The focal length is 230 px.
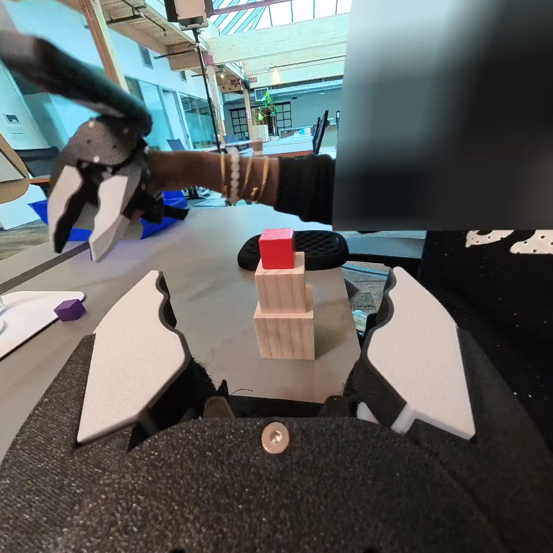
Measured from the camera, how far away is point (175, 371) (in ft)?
0.224

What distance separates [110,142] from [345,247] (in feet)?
1.058

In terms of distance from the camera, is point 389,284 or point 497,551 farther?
point 389,284

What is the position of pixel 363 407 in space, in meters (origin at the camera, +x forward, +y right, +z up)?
(0.160, 0.060, -0.091)

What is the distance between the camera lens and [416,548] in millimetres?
37

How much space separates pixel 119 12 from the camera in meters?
4.313

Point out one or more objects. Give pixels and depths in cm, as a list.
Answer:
- white plate (27, 314): 32.2 cm
- purple cube (69, 309): 29.7 cm
- red cube (276, 248): 17.4 cm
- grey table (194, 284): 35.3 cm

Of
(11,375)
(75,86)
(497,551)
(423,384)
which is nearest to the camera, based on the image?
(497,551)

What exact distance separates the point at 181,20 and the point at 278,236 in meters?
2.345

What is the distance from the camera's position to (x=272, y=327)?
0.649ft

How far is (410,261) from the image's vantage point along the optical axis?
0.446 metres

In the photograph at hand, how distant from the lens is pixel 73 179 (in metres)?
0.243

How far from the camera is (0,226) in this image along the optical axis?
365.2 centimetres

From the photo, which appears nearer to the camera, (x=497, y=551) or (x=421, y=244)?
(x=497, y=551)

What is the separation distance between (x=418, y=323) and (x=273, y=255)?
0.113m

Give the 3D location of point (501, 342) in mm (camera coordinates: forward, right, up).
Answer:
(181, 176, -51)

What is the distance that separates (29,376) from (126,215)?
18.7 cm

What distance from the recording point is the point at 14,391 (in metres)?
0.217
